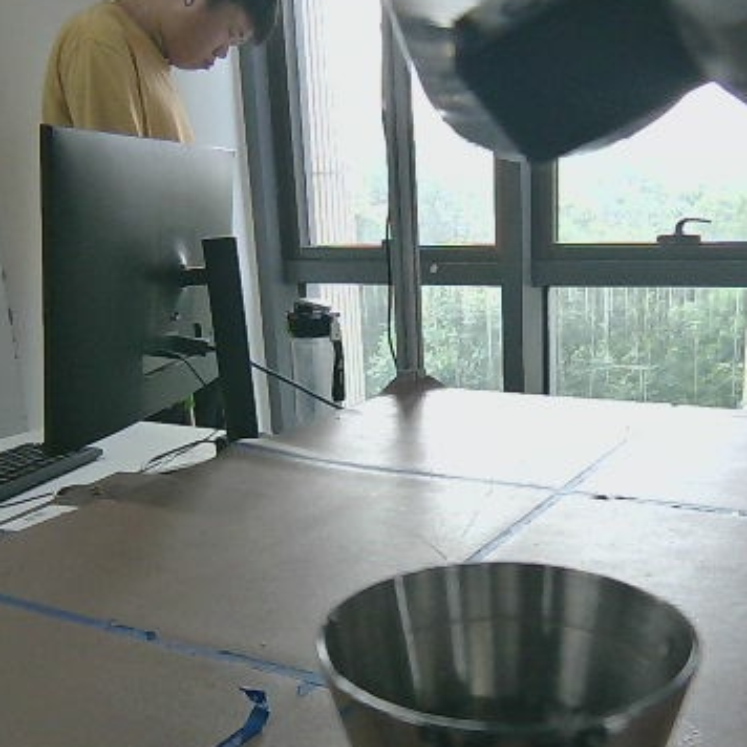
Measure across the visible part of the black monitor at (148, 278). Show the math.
True size: about 31.3 cm
Endpoints: (146, 139), (150, 416)
Apparent size = sqrt((150 - 146)^2 + (416 - 139)^2) = 277 px
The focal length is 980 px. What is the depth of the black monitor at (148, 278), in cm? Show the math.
Depth = focal length * true size / apparent size = 980 * 31.3 / 277 = 110.7 cm
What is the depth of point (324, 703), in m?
0.557
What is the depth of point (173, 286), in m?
1.171
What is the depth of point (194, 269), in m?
1.194
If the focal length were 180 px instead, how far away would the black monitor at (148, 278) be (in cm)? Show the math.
Depth = focal length * true size / apparent size = 180 * 31.3 / 277 = 20.3 cm
